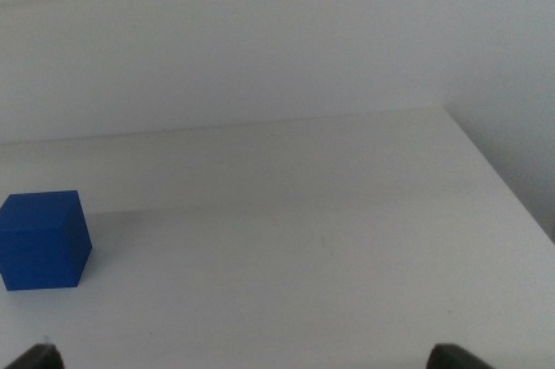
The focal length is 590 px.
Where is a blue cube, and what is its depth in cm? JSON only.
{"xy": [35, 232], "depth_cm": 39.0}
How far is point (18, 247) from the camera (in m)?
0.397
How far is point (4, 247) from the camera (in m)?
0.397
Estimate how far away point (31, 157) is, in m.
0.619
